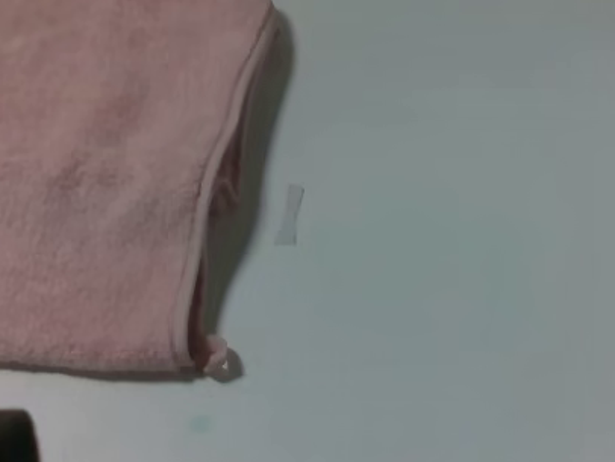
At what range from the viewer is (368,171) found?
0.506 meters

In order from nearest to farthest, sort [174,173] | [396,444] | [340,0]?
[396,444]
[174,173]
[340,0]

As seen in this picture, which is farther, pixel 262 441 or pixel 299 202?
pixel 299 202

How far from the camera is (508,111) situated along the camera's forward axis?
53.3 centimetres

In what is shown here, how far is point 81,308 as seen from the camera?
0.439 meters

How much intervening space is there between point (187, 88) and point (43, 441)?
208mm

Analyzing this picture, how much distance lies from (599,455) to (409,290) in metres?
0.118

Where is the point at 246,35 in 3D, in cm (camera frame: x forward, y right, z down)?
(54.8, -3.6, -11.5)

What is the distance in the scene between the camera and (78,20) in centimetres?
56.4

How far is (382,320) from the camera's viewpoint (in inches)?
17.50

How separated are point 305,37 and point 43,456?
300mm

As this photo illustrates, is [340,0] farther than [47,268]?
Yes

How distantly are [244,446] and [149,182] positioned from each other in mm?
146

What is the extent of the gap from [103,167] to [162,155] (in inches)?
1.22

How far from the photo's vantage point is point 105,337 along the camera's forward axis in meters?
0.428

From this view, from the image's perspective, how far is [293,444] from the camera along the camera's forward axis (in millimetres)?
405

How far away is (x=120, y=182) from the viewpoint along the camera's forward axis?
47.8 cm

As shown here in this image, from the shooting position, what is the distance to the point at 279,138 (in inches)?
20.66

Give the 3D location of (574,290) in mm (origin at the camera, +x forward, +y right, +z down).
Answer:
(452, 133, 29)

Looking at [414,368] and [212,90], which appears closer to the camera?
[414,368]

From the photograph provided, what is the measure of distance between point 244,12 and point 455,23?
0.134 metres

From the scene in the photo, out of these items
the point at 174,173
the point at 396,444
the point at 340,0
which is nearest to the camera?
the point at 396,444

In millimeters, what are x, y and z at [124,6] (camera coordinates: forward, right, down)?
(566, -109, -135)
